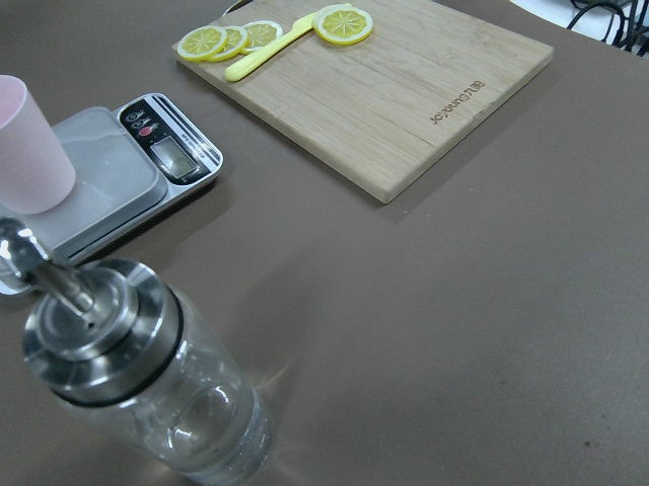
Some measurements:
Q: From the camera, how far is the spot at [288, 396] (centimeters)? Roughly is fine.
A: I'd estimate 31 cm.
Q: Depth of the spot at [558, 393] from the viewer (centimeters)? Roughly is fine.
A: About 29 cm from the camera.
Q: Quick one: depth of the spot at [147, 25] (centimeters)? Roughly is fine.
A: The spot at [147, 25] sits about 59 cm away.
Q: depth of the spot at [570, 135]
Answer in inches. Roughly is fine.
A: Approximately 16 in.
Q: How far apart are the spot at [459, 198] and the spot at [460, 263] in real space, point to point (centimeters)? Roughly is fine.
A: That's roughly 6 cm.
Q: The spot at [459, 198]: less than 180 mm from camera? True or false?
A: False.
